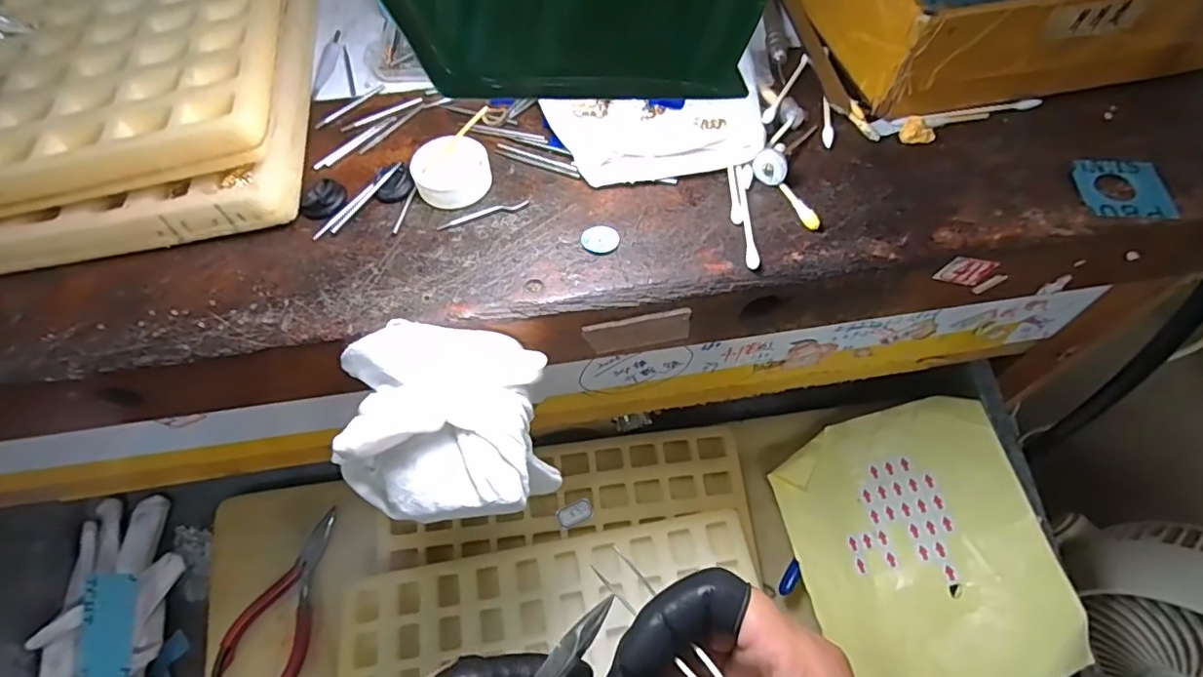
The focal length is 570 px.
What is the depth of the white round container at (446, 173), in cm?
24.8
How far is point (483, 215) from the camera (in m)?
0.24
